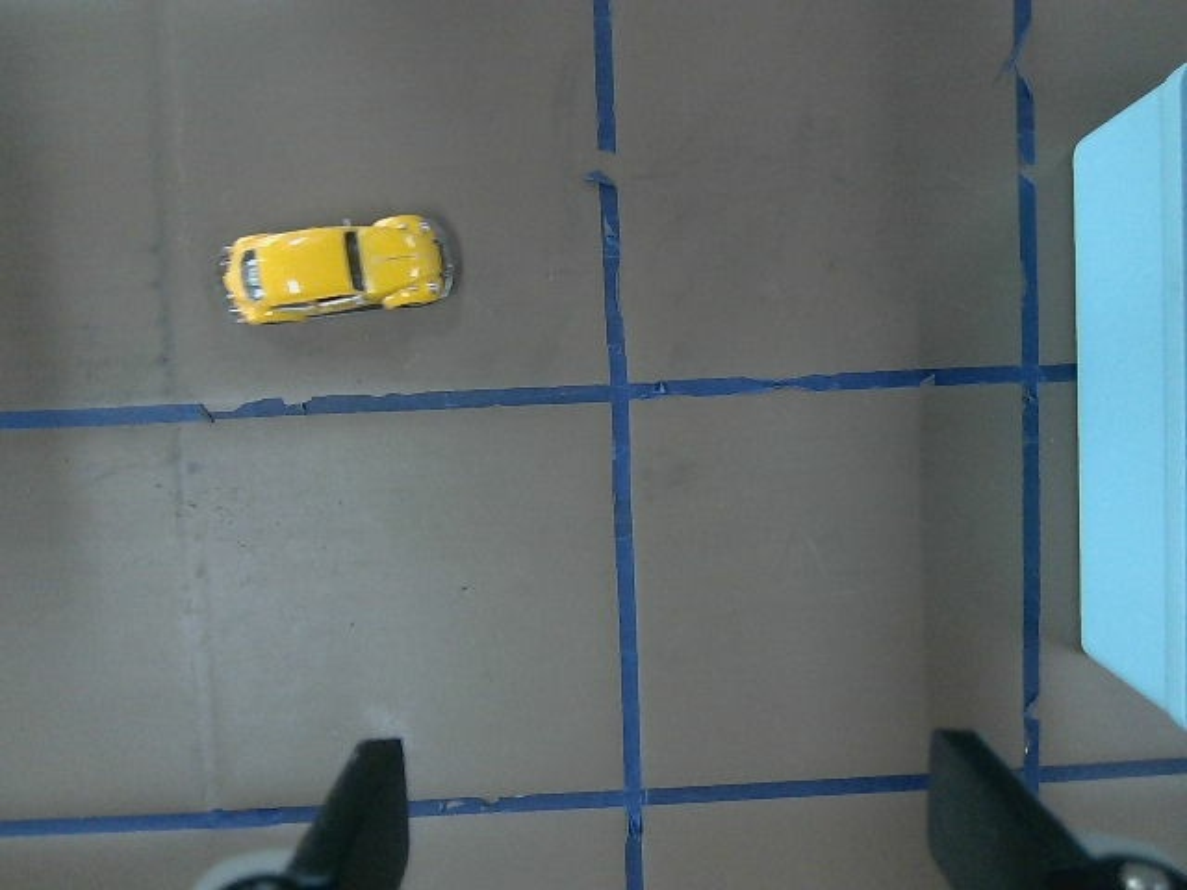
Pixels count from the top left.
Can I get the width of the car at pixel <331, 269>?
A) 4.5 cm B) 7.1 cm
A) 4.5 cm
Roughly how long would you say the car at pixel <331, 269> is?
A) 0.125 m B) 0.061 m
A) 0.125 m
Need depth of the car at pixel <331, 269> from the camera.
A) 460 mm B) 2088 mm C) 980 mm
A) 460 mm
